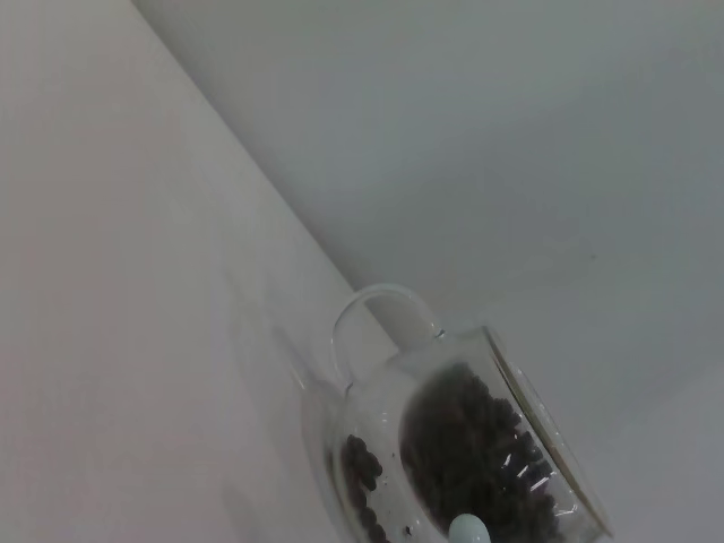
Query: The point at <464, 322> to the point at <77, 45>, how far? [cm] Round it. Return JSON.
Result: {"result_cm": 34}
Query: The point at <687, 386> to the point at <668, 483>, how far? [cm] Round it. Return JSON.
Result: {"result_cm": 10}
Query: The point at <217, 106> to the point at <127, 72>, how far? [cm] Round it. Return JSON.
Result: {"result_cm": 12}
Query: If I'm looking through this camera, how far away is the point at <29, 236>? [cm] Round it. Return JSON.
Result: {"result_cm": 18}
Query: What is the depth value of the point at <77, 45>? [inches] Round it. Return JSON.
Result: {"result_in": 11}
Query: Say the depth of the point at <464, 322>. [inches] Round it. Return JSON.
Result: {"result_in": 21}
